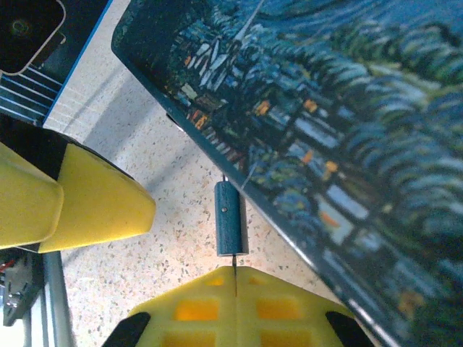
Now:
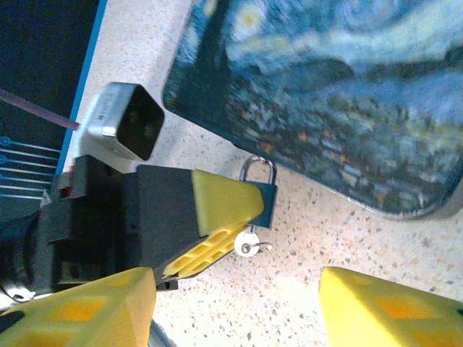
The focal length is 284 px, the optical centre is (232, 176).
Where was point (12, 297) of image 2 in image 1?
out of view
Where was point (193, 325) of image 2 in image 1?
[98, 328]
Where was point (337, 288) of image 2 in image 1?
on the gripper
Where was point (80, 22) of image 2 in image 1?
out of view
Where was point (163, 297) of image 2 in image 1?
[85, 280]
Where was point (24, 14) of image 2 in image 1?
out of view
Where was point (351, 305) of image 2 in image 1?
on the gripper
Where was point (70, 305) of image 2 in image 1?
on the gripper
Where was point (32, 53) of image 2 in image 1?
out of view
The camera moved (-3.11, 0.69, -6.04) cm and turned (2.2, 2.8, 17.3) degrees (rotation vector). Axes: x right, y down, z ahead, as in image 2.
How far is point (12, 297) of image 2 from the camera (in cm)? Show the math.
Match in image 1: out of view, so can't triangulate
Estimated depth ≈ 16.1 cm
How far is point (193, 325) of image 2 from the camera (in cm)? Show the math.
Match in image 1: (98, 328)
Lens distortion: small
Corrected for the turn = (98, 328) rotated by (-2.2, -2.8, -17.3) degrees = (133, 383)
Parallax in x = 133 - 193 = -60 px
Pixels from centre = 133 - 232 = -99 px
Depth = (focal length * move right - pixels from centre * move ahead) / parallax = (284 * (-3.11) - (-99) * (-6.04)) / (-60) = (-883.24 - 597.96) / (-60) = -1481.2 / (-60) = 24.7 cm
